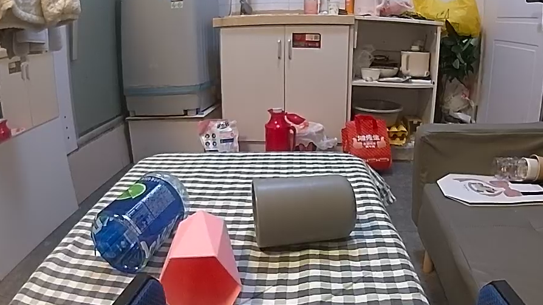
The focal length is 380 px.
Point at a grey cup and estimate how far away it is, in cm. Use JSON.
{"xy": [303, 211], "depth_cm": 36.0}
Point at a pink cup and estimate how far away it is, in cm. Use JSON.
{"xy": [200, 271], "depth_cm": 26.4}
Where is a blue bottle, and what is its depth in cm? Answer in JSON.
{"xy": [140, 220], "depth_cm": 31.9}
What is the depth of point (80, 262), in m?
0.33
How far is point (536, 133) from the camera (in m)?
1.03
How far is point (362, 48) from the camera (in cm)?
200.0
